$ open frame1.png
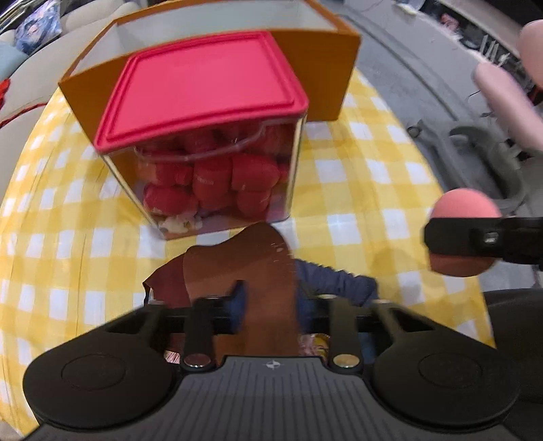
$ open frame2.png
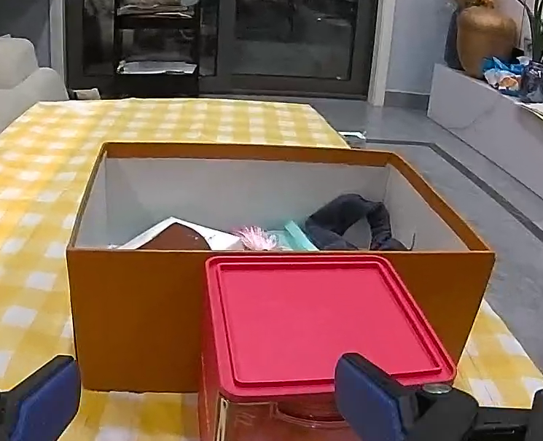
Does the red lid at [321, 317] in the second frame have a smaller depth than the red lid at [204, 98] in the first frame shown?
no
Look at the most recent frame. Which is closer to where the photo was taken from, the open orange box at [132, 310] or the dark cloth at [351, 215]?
the open orange box
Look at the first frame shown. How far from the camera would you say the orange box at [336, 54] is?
19.3 cm
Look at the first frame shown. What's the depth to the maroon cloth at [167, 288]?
17.1 cm
